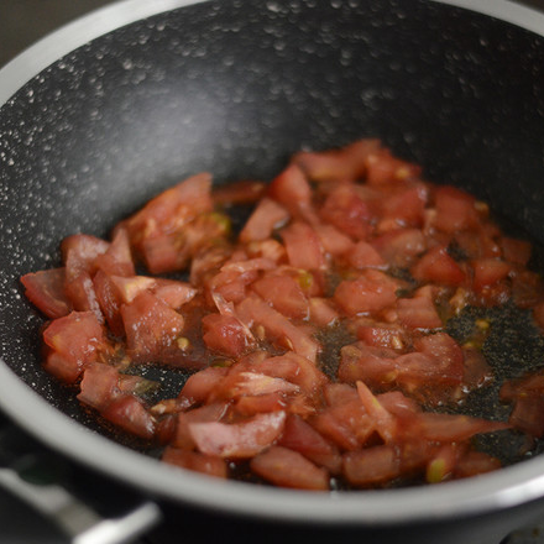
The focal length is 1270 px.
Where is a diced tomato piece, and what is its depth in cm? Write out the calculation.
Pixel: (238, 435)
Endpoints: (195, 442), (283, 428)
Size in the image = sqrt((283 - 195)**2 + (442 - 428)**2) = 89 px
Physical size ~ 2.5 cm
Distance from the camera = focal length * physical size / size in the image = 1270 * 2.5 / 89 = 35.7 cm
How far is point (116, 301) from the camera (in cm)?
40.6
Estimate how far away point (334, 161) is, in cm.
47.2
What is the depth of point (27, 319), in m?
0.39
